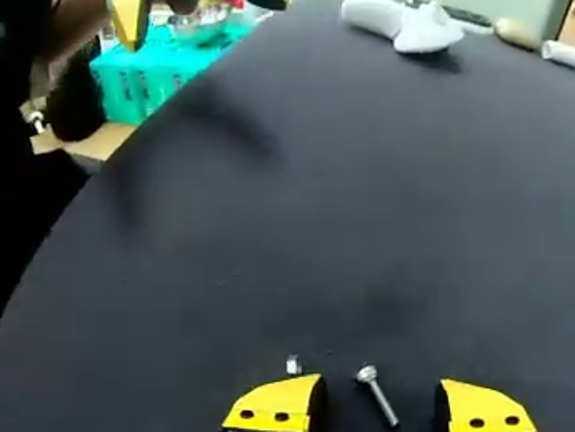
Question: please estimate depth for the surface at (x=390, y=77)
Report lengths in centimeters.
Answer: About 26.8 centimeters.

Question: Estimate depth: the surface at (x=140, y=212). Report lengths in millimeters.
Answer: About 188 millimeters.

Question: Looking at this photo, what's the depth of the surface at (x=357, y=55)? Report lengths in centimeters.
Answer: About 29.5 centimeters.

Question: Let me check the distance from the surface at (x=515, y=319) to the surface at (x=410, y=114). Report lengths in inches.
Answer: About 6.3 inches.

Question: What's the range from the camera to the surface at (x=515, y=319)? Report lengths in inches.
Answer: About 5.2 inches.

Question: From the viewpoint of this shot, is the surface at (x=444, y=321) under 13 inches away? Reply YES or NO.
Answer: YES.

